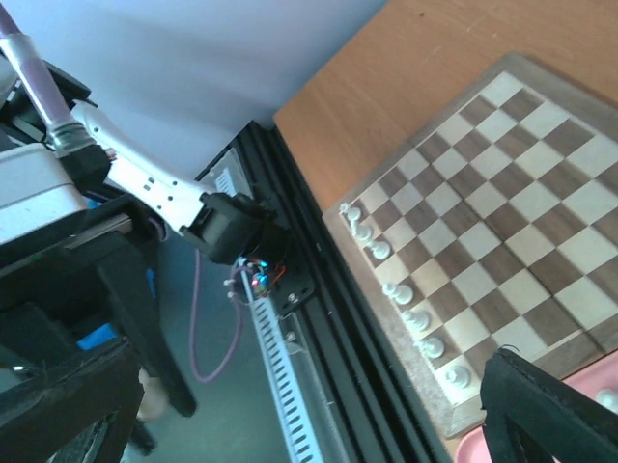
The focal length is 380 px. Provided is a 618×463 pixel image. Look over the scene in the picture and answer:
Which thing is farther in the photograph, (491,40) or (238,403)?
(238,403)

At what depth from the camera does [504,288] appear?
33.2cm

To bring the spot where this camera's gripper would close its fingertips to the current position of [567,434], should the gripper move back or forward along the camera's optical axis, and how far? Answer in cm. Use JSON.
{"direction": "back", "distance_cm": 3.4}

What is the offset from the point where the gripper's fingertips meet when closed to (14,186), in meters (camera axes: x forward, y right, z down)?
(0.014, -0.087, -0.047)

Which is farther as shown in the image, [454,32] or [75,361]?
[454,32]

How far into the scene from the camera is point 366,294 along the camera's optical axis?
0.417 m

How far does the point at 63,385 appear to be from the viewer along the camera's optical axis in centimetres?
6.5

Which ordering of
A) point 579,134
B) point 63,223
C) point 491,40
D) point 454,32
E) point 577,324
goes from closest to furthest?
point 63,223 → point 577,324 → point 579,134 → point 491,40 → point 454,32

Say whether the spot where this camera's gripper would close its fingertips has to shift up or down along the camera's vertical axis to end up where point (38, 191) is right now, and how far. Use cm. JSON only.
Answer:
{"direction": "up", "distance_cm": 4.6}

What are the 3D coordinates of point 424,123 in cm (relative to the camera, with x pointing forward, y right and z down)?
(44.8, 13.6, -12.7)

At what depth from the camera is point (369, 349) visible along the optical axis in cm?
42.7

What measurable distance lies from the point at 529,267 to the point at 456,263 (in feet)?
0.208

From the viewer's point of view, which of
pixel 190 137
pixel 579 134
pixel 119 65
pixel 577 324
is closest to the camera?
pixel 577 324

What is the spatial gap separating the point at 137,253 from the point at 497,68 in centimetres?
41.9

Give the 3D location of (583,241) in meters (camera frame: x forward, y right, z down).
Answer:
(0.308, 0.225, 0.009)

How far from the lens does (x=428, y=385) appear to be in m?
0.344

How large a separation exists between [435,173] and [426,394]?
227mm

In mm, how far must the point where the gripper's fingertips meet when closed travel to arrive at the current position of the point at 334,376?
366

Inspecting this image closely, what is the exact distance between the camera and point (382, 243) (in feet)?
1.373

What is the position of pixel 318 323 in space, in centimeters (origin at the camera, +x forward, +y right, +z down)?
(47.6, 1.1, 11.7)

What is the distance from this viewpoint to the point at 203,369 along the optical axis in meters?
0.574

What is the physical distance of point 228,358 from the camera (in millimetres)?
549

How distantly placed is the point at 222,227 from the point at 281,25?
0.391 meters

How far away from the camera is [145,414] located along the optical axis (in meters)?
0.158

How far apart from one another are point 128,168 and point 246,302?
25.1cm

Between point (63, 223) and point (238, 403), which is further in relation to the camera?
point (238, 403)

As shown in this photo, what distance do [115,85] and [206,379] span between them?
49.3 centimetres
